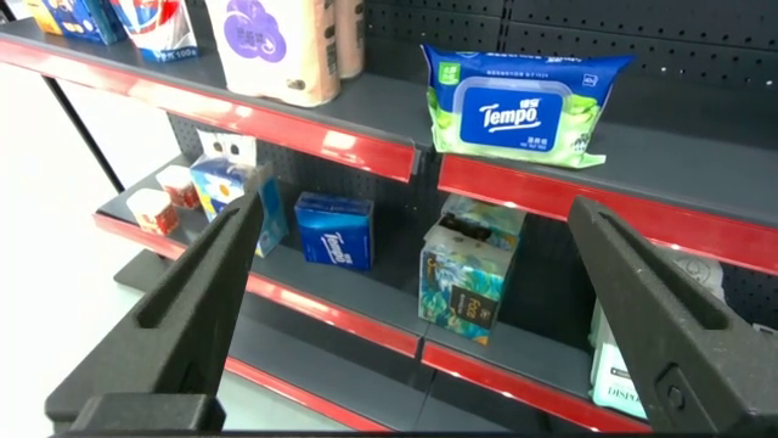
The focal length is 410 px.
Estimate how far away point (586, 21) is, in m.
0.566
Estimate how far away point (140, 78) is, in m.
0.584
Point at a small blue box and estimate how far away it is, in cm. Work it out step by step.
Position in the image: (334, 231)
Opposite edges: (297, 227), (371, 235)
Apparent size = sqrt((371 - 297)**2 + (235 - 227)**2) = 74 px
Real size ~ 14.3 cm
Distance from the camera = focal length * real size / apparent size = 410 * 14.3 / 74 = 79.2 cm
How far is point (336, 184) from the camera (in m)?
0.976
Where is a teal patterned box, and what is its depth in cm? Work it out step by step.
Position in the image: (472, 274)
Opposite edges: (419, 254), (506, 279)
Apparent size = sqrt((506 - 419)**2 + (279 - 254)**2) = 91 px
Real size ~ 13.2 cm
Distance from the camera = focal length * real size / apparent size = 410 * 13.2 / 91 = 59.5 cm
